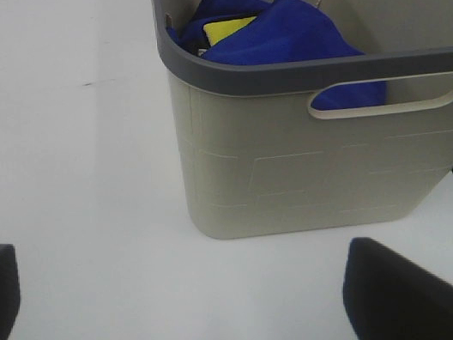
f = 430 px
Query: I need the offset from my fingertips to the yellow cloth at (225, 27) along my own left/right, up/down and forward/back axes.
Result: That's 6.1cm to the right, 3.9cm up and 40.7cm forward.
Query: With respect to the gripper, is the blue towel at (282, 42) located on the left or on the right?
Result: Confirmed: right.
Query: What is the forward (approach-axis) distance from the jaw tips to the blue towel at (282, 42)?
Result: Roughly 35.1cm.
Query: In the gripper frame, how far must I translate up or down so I'm aligned with the blue towel at (282, 42)?
Result: You need 2.8cm up.
